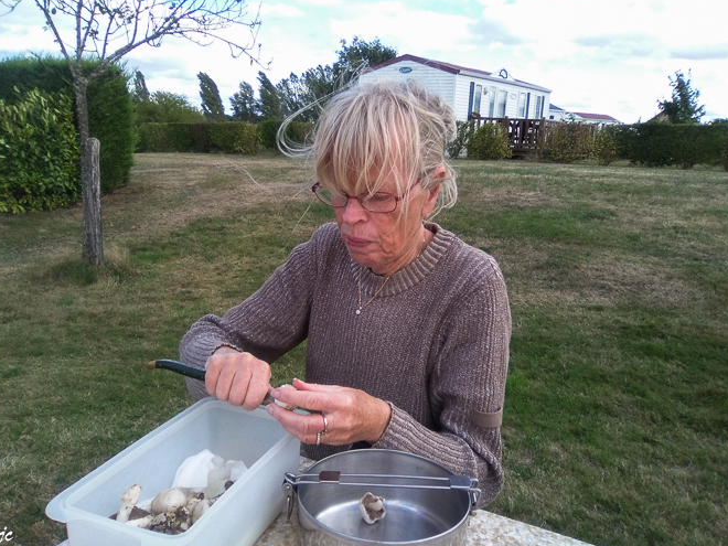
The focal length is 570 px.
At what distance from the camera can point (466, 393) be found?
1232 millimetres

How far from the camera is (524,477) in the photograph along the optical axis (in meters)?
2.80

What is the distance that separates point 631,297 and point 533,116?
21.4 meters

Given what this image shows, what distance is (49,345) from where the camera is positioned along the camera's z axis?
4128 mm

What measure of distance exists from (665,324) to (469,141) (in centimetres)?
1028

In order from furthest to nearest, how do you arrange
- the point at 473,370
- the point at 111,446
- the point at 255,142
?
the point at 255,142 → the point at 111,446 → the point at 473,370

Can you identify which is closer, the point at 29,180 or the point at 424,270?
the point at 424,270

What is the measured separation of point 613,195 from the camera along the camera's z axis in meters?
7.80

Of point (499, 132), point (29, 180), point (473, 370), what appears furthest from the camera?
point (499, 132)

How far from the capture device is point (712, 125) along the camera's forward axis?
13.3 m

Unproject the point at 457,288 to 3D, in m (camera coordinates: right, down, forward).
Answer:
(0.22, 0.04, 1.36)

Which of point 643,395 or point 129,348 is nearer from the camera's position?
point 643,395

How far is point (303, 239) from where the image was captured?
6.51 metres

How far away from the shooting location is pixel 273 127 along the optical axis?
17732 millimetres

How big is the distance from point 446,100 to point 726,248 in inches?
221

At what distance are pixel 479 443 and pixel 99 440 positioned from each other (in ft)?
8.39

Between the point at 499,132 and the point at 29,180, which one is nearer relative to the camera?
the point at 29,180

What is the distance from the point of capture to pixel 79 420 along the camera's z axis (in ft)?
10.6

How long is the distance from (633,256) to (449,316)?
16.5 feet

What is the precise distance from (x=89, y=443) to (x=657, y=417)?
10.4 ft

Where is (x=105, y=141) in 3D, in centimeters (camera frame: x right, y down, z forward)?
(-386, -196, 845)

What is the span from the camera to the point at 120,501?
91cm

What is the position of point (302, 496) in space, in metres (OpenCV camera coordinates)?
(-0.10, 0.36, 0.92)
